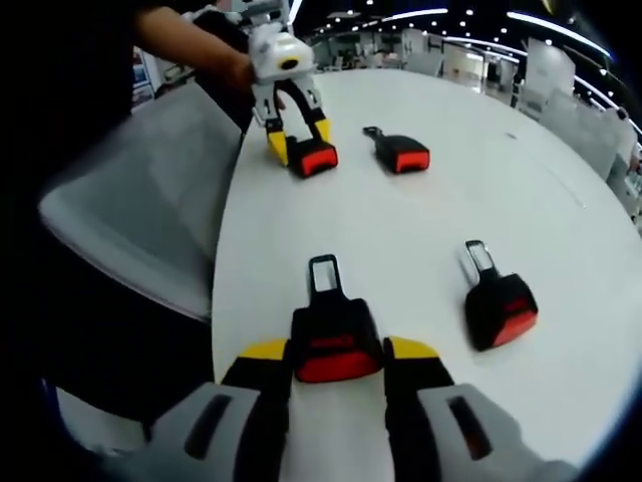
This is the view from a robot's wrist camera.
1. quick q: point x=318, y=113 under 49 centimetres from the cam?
yep
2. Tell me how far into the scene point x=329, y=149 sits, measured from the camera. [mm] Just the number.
232
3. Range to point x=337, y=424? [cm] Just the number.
9.2
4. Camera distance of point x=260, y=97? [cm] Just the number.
22.3
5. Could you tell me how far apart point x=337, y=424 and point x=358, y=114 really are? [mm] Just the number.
498
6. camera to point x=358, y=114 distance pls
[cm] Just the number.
39.5
